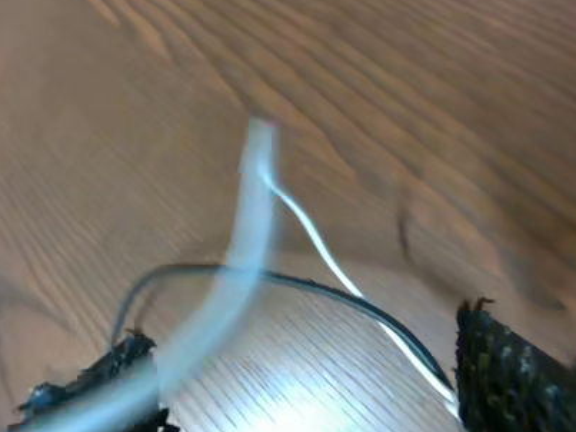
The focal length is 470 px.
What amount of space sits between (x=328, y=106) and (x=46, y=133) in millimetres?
220

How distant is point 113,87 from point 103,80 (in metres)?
0.012

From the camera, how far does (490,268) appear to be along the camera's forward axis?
0.709 ft

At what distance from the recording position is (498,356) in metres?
0.077

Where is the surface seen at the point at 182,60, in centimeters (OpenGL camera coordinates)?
(-7.1, 10.4, -30.9)

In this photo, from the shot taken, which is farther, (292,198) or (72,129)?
(72,129)

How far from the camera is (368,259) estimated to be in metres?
0.239

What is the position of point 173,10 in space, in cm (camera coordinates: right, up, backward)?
(-8.0, 14.4, -32.0)

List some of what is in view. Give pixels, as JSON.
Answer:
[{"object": "black cable", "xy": [309, 285]}]

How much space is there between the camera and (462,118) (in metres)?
0.233

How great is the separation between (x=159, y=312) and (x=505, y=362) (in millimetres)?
237

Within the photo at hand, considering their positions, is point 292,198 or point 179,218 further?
point 179,218

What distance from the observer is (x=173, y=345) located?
273 millimetres

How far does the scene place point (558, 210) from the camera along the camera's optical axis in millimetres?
209

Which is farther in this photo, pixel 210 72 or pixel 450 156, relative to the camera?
pixel 210 72

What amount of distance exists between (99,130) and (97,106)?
1.9 centimetres

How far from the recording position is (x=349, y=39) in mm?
264

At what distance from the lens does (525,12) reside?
0.230 meters
